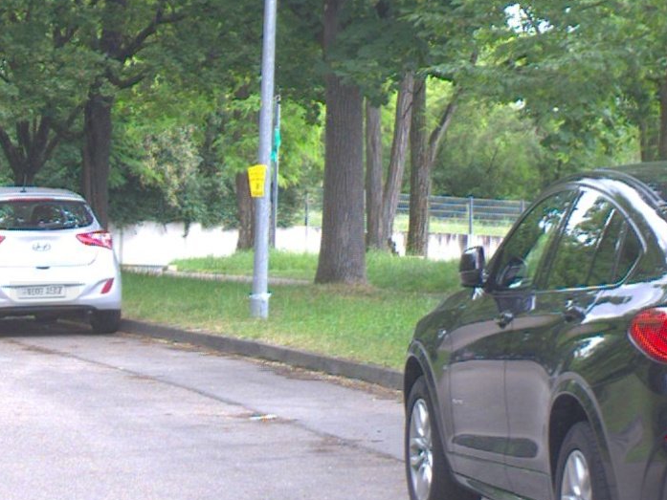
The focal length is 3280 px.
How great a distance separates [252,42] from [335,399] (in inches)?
761

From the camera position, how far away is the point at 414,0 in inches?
1214

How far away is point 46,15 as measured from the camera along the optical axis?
4133cm

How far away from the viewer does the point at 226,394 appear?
2439cm

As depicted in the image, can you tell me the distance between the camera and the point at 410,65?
103 feet

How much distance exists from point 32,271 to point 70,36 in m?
10.3

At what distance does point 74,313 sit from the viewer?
32028mm

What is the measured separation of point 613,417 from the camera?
1220 cm

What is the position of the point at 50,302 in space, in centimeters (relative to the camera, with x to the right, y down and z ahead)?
(-275, 51, 3189)

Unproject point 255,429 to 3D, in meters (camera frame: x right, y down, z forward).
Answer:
(-0.50, 1.15, 21.18)

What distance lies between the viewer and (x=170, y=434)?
68.4 ft

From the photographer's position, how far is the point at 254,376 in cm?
2667

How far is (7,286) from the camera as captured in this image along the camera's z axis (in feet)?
105

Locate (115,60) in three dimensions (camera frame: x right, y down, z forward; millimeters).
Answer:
(-3200, -2761, 47970)

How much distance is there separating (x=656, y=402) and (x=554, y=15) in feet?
49.0
